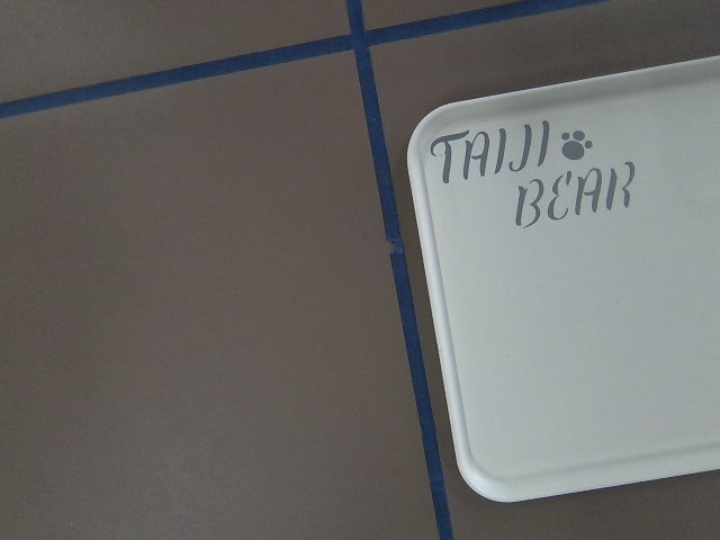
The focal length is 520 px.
(1) What's the camera depth reading for the point at (26, 101)?
Solution: Around 13.8 inches.
(2) Estimate how far from the lens the point at (485, 223) is.
Solution: The point at (485, 223) sits about 13.7 inches away.
(3) Estimate the camera's range to the point at (655, 180).
Solution: It's roughly 13.5 inches from the lens.
(4) How far from the point at (482, 133) is the point at (655, 180)?
Solution: Roughly 4.6 inches in a straight line.
(5) How much distance separates the camera from the point at (236, 516)?
Solution: 14.6 inches, roughly.
(6) How far does the camera sit from the point at (386, 406)?
Solution: Roughly 14.2 inches from the viewpoint.
(7) Distance of the point at (434, 428) from the lens?
Solution: Estimated at 14.2 inches.
(8) What is the distance between the camera and the point at (482, 133)?
Solution: Roughly 13.5 inches.
